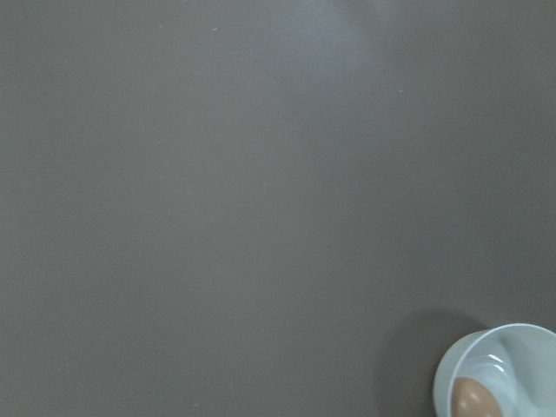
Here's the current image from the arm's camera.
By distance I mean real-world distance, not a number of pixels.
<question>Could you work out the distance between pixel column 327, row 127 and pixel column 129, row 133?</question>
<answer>Roughly 0.168 meters.</answer>
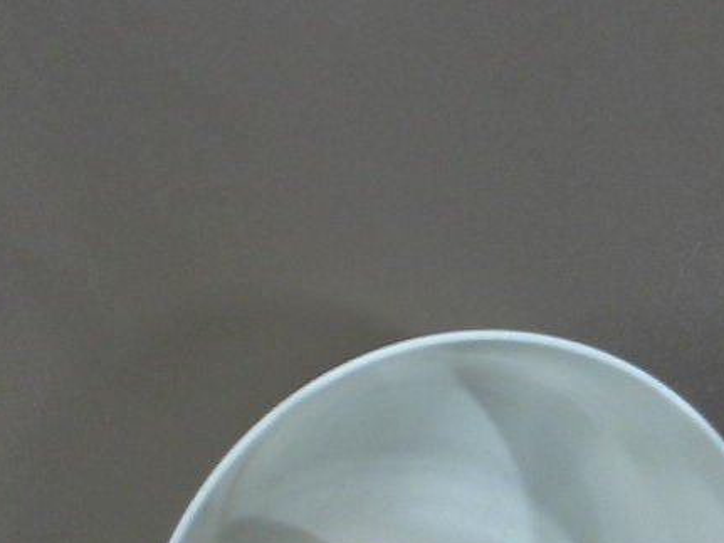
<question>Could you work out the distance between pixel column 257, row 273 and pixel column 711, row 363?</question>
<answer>Roughly 0.115 meters.</answer>
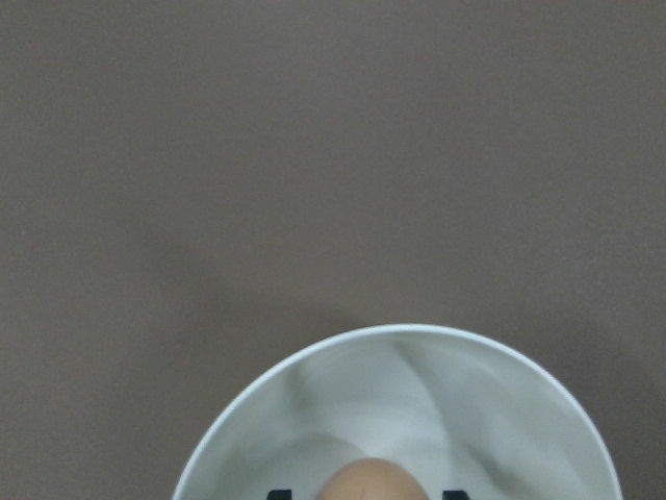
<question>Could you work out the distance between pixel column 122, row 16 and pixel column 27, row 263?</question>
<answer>Roughly 0.088 meters.</answer>
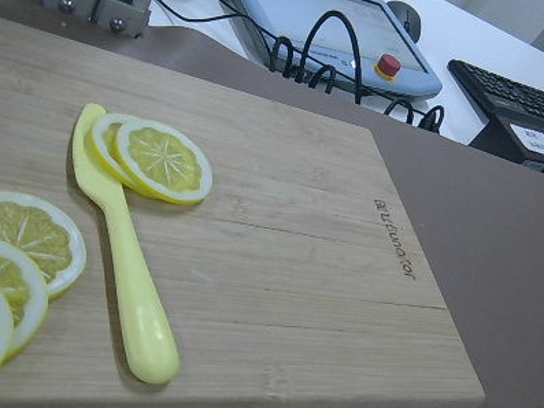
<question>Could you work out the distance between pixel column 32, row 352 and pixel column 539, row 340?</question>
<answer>Roughly 0.359 meters.</answer>
